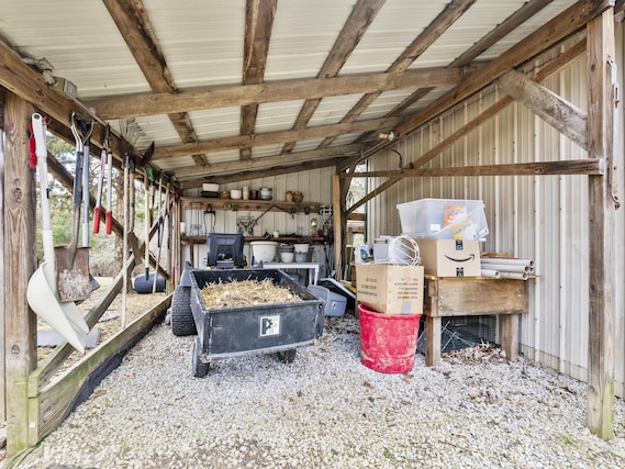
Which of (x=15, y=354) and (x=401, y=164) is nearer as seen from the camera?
(x=15, y=354)

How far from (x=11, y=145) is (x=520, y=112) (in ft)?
12.9

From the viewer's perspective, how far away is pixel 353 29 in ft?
6.37

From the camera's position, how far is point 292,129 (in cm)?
394

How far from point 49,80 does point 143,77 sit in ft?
1.75

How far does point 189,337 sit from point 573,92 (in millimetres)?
4439

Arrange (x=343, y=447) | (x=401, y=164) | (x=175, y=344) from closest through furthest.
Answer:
(x=343, y=447), (x=175, y=344), (x=401, y=164)

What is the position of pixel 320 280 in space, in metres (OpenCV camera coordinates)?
(0.14, 0.79, 5.09)

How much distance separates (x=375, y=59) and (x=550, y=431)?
2913mm

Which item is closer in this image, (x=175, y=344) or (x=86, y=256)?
(x=86, y=256)

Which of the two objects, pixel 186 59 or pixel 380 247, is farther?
pixel 380 247

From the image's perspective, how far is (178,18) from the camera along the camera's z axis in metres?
1.62

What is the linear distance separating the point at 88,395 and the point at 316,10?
9.84 feet

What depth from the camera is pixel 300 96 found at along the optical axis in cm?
260

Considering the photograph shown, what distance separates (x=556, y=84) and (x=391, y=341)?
8.70 feet

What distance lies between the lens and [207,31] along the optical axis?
5.78 feet

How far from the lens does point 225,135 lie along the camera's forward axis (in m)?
3.76

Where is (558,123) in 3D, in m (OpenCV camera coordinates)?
(1.67, -0.75, 1.96)

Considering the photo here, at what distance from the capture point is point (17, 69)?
1612 mm

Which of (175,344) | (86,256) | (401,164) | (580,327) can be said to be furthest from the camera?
(401,164)

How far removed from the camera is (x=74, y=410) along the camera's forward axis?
6.61 feet

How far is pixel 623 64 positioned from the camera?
2029mm

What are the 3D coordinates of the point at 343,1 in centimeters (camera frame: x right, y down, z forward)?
(18, -134, 171)
